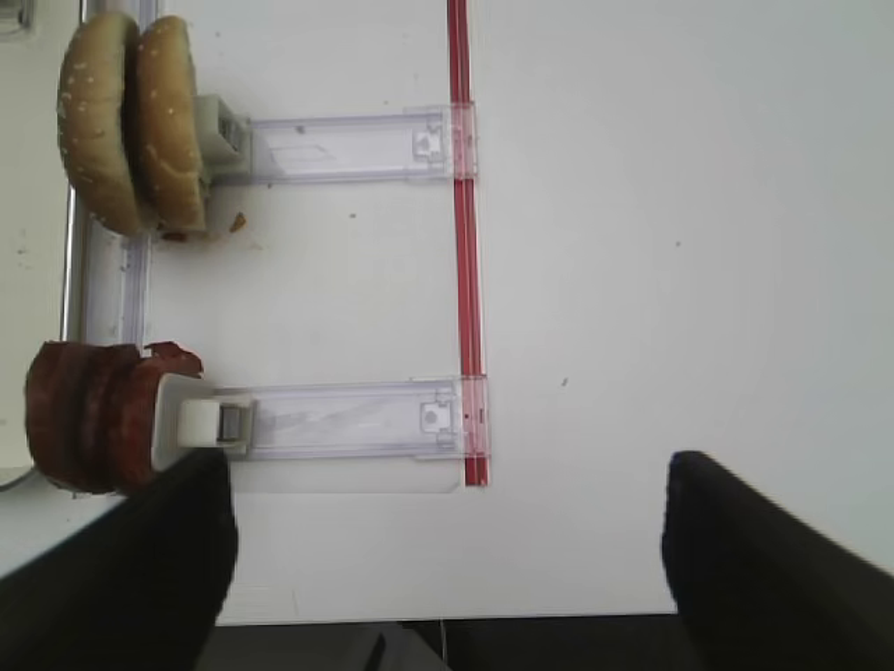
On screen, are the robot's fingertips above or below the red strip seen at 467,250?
below

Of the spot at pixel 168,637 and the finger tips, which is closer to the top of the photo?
the finger tips

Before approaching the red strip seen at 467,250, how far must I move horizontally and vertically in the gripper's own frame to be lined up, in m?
0.010 right, 0.021 down

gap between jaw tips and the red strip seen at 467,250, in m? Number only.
0.228

